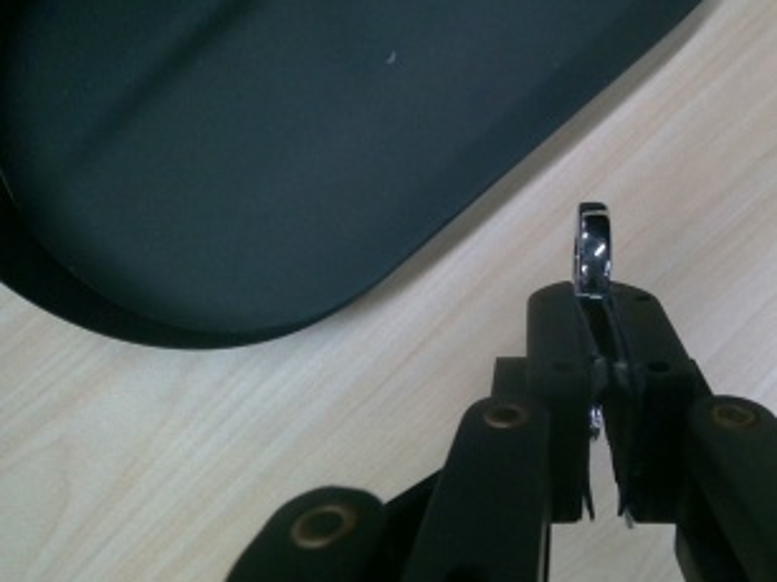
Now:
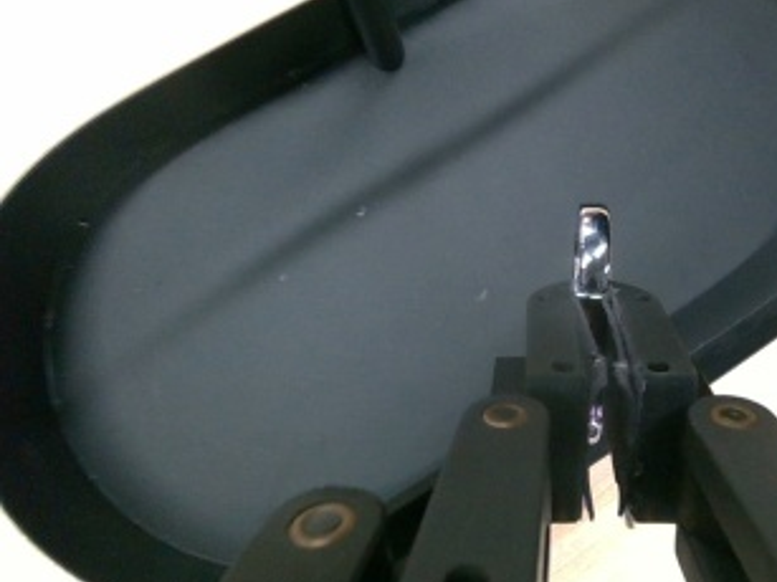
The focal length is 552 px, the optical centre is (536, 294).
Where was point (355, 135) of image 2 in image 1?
out of view
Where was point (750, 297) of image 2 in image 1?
[647, 31]
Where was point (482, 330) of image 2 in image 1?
[399, 91]
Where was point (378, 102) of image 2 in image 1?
out of view
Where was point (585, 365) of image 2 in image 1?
on the gripper
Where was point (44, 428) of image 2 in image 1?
[12, 227]
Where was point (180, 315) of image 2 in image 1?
[114, 111]
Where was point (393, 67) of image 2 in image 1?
out of view
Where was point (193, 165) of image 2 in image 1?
out of view
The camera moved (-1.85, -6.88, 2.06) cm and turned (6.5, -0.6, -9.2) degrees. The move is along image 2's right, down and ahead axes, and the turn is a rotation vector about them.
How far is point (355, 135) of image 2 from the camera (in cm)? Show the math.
In image 1: out of view, so can't triangulate
Estimated depth ≈ 17.9 cm
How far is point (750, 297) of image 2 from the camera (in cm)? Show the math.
In image 1: (647, 31)
Lens distortion: small
Corrected for the turn = (647, 31) rotated by (-6.5, 0.6, 9.2) degrees = (682, 124)
Parallax in y = 124 - 297 = -173 px
Pixels from centre = 124 - 294 = -170 px
Depth = (focal length × move down - pixels from centre × move ahead) / parallax = (552 × (-6.88) - (-170) × 2.06) / (-173) = (-3797.76 - (-350.2)) / (-173) = -3447.56 / (-173) = 19.9 cm
